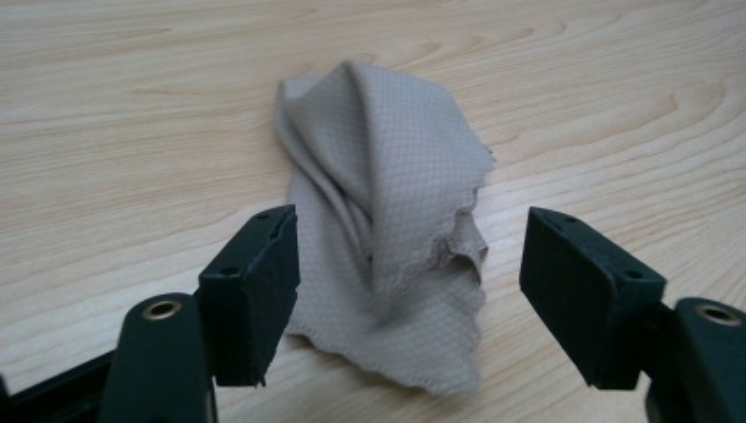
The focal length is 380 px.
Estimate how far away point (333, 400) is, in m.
0.130
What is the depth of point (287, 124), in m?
0.184
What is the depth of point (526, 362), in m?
0.144
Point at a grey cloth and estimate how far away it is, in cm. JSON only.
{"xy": [387, 152], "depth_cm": 13.5}
